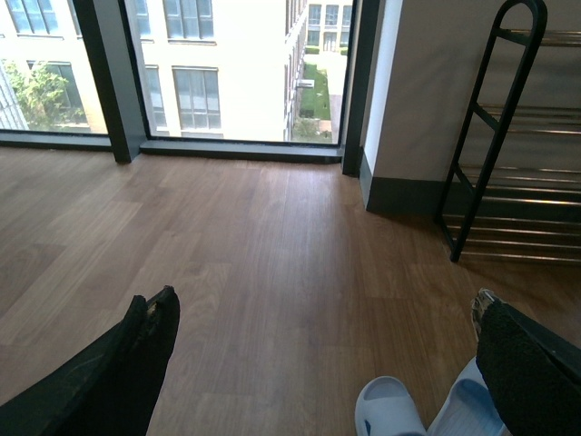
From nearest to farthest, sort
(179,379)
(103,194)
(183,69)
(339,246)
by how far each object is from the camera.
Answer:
(179,379)
(339,246)
(103,194)
(183,69)

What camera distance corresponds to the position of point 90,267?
848 millimetres

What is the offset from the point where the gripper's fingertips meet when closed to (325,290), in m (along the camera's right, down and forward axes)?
(0.068, 0.125, 0.684)

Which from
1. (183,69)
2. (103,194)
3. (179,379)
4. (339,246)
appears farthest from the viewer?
(183,69)

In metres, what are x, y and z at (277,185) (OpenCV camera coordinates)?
(-0.041, -0.121, 1.188)

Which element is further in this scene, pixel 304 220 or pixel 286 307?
pixel 304 220

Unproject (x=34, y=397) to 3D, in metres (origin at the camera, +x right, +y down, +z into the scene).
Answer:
(-0.043, 0.030, 0.061)

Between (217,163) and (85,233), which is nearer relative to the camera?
(85,233)

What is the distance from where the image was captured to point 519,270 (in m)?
0.844

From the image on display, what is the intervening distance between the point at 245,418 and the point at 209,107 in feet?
4.080

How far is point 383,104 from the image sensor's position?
91.8 centimetres

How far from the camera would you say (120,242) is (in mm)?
930

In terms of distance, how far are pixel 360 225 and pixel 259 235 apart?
0.279 meters

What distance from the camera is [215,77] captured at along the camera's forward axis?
142.7cm

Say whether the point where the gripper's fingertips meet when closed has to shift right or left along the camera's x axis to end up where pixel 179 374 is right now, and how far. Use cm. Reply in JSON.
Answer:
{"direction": "left", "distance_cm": 19.9}

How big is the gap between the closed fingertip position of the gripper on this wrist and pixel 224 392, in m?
0.568

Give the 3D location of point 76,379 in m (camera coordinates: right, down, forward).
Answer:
(-0.038, 0.028, 0.065)

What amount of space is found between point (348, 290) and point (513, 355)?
28.28 inches

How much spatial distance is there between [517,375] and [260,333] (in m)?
0.644

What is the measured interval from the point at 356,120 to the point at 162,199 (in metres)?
0.664

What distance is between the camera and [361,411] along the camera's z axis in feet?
1.591

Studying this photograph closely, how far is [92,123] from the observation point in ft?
5.105

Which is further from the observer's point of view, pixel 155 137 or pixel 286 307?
pixel 155 137

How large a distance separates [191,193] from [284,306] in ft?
1.853

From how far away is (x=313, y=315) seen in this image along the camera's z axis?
0.728 meters

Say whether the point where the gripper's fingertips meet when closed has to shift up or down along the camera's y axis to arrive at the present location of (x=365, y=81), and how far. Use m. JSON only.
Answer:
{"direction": "up", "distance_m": 0.455}

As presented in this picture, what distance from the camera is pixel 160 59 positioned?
1.414 meters
